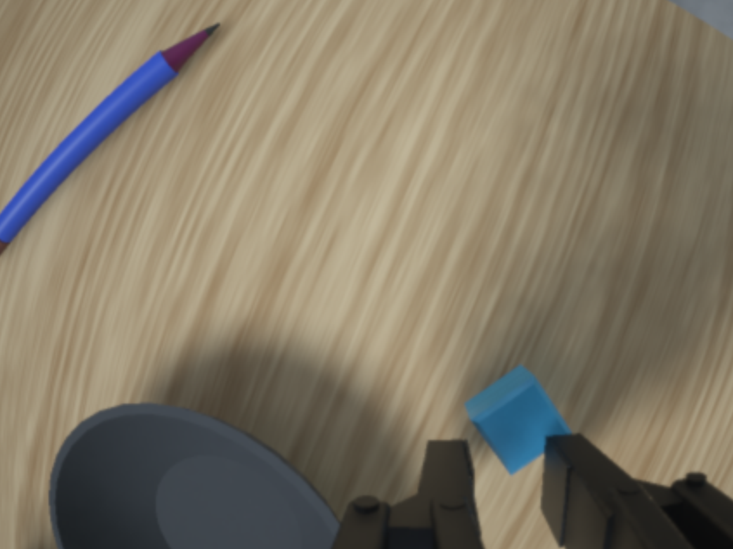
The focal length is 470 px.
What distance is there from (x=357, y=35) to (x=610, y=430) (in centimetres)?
15.5

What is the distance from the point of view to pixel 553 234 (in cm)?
13.4

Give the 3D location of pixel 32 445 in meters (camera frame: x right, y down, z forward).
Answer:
(-0.145, 0.071, 0.156)

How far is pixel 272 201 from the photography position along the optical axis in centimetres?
14.5

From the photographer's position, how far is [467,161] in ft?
0.453

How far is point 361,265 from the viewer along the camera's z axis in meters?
0.141

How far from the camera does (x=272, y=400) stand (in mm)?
143

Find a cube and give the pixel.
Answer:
(515,418)

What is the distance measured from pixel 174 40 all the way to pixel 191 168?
0.053m

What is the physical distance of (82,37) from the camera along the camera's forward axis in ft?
0.517

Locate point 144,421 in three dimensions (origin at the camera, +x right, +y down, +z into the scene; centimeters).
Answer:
(-6.6, 4.3, 12.3)

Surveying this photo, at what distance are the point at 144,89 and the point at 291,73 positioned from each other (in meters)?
0.053

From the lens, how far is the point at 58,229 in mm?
155

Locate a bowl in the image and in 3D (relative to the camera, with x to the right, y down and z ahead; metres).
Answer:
(189,541), at (-0.066, 0.095, 0.142)

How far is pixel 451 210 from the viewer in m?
0.138

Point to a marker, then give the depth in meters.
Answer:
(87, 141), 0.144 meters
